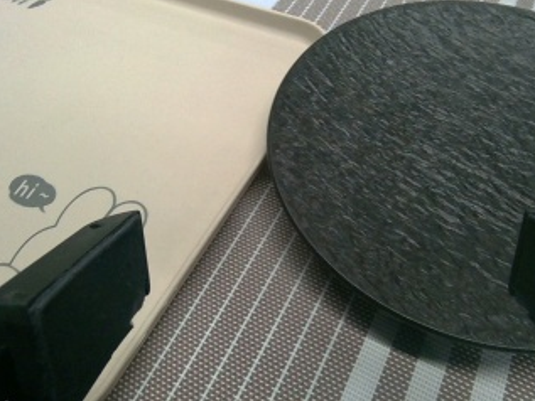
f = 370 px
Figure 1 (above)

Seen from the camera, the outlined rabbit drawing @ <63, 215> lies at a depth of 8.2 inches.
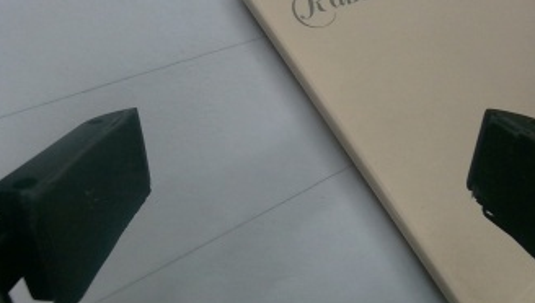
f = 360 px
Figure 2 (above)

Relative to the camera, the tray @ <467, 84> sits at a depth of 8.6 inches.
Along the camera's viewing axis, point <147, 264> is 5.8 inches out.
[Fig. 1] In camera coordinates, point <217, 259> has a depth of 7.3 inches.
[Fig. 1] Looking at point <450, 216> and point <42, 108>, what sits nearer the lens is point <450, 216>.
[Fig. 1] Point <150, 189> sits 8.2 inches from the camera.
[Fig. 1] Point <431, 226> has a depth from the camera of 6.5 inches.
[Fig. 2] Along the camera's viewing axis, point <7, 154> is 6.1 inches out.
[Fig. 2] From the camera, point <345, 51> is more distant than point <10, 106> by 1.8 inches.
